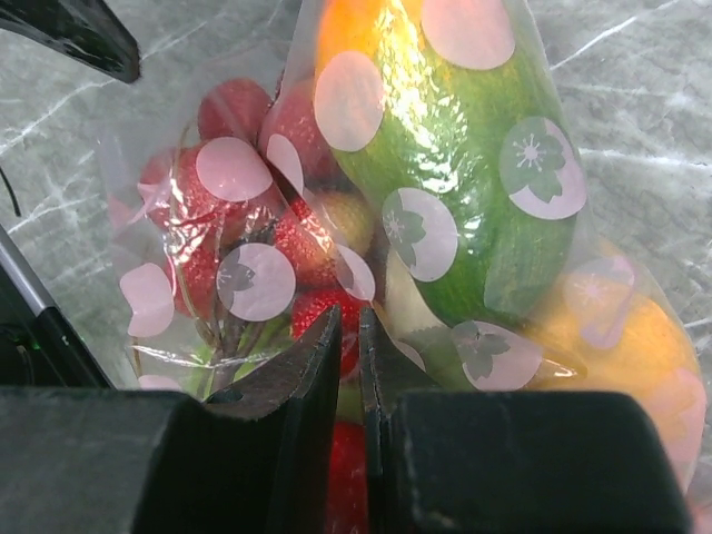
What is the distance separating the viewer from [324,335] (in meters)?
0.117

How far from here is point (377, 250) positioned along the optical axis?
0.133m

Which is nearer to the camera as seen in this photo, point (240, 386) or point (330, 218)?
point (240, 386)

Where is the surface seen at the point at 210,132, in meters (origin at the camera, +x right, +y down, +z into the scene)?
(-0.059, -0.050, 0.166)

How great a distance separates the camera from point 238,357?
14.9 cm

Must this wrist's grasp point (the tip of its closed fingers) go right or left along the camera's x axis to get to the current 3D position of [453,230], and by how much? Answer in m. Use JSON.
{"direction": "right", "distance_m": 0.028}

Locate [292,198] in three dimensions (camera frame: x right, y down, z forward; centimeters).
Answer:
(-2.5, -2.3, 15.1)

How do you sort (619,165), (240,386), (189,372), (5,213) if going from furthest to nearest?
1. (5,213)
2. (619,165)
3. (189,372)
4. (240,386)

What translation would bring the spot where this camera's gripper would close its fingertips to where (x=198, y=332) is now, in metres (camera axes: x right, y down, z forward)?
(-0.052, 0.005, 0.000)

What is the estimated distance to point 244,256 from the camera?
0.148 meters

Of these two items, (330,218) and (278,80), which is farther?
(278,80)

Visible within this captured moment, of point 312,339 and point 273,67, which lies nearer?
point 312,339

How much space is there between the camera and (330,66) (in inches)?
4.69

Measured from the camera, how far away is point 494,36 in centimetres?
10.8

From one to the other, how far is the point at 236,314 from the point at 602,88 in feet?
0.605

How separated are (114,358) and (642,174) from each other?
308mm

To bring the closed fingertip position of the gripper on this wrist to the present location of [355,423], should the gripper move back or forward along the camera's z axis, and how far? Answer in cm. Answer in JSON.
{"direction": "back", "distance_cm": 2.0}

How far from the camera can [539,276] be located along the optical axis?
0.367 feet

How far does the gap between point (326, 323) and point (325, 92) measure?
65 mm

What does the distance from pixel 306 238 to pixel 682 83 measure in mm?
175

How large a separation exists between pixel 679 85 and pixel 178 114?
0.259 metres

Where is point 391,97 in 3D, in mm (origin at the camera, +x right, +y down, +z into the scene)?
(7, -43, 111)

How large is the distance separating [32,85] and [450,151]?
0.328 metres

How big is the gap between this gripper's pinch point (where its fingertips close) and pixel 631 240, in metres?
0.132

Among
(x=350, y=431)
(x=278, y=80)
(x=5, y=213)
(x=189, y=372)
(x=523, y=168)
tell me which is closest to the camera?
(x=523, y=168)

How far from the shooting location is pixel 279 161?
0.149 meters

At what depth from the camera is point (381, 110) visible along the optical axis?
0.372ft
